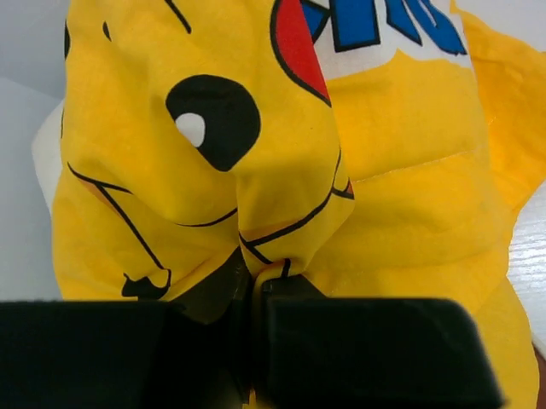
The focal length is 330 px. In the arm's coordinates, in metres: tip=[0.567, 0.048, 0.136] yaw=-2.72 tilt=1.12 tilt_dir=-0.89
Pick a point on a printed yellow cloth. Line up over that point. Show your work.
Printed yellow cloth: at (384, 196)
Where the gripper would land: (262, 245)
Error right in the picture: about 0.054 m
Error up in the picture: about 0.017 m
Picture right, in the arm's axes = (cos(yaw), sin(yaw)) = (cos(-2.72), sin(-2.72)) = (-0.912, -0.409)
Picture up, in the arm's axes = (-sin(yaw), cos(yaw)) = (0.409, -0.912)
Move = error right * picture right + error up * picture up = 0.054 * (-0.912, -0.409) + 0.017 * (0.409, -0.912) = (-0.042, -0.038) m
Target = tip + move = (0.567, 0.048) + (-0.042, -0.038) = (0.525, 0.010) m
Distance to move = sqrt((-0.042)^2 + (-0.038)^2) = 0.057 m
Lined up to begin with (within 0.02 m)? 0.057 >= 0.02, so no
